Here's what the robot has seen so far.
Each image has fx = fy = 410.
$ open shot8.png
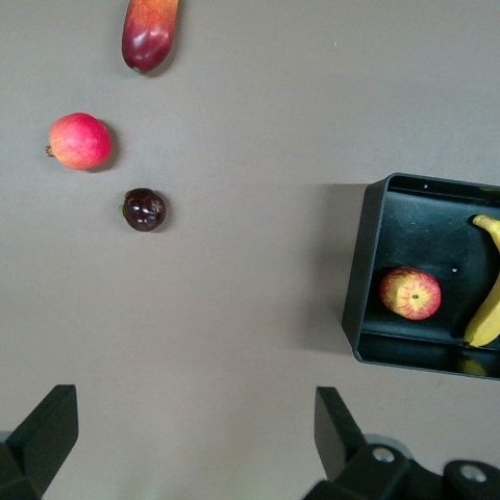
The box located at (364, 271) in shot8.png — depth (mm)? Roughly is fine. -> 529
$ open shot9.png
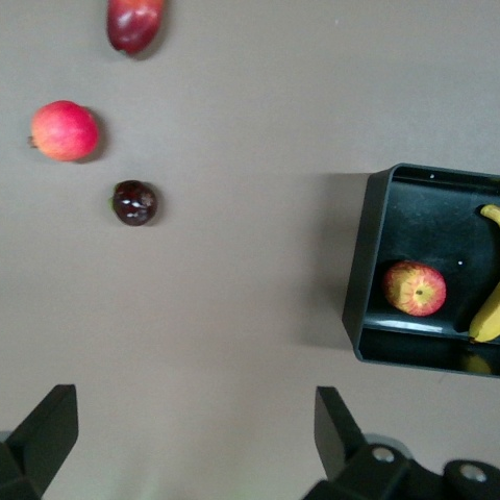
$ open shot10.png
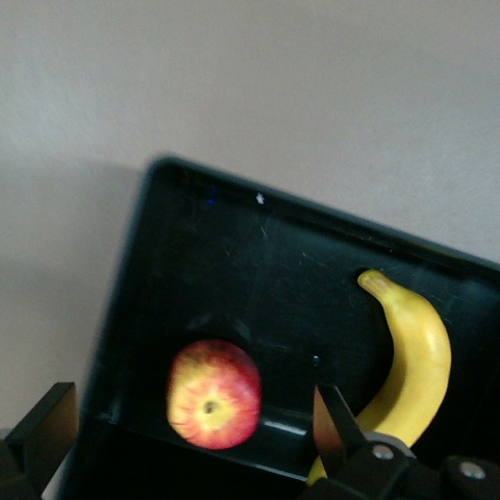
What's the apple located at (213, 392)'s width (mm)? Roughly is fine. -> 65
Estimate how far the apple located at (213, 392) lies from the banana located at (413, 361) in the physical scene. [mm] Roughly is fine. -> 147
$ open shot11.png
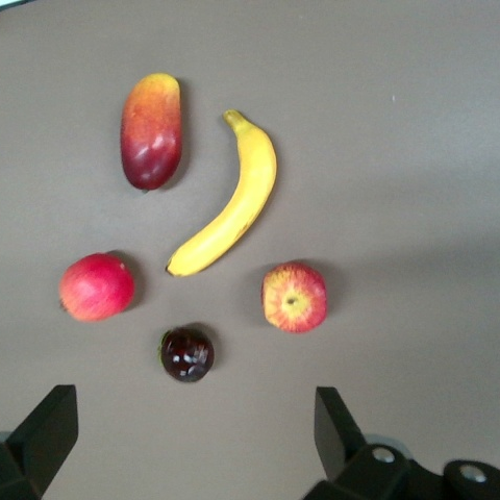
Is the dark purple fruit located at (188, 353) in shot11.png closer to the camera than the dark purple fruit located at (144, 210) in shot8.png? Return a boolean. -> true
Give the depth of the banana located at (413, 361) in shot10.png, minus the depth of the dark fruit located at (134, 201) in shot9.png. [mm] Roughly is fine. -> -226
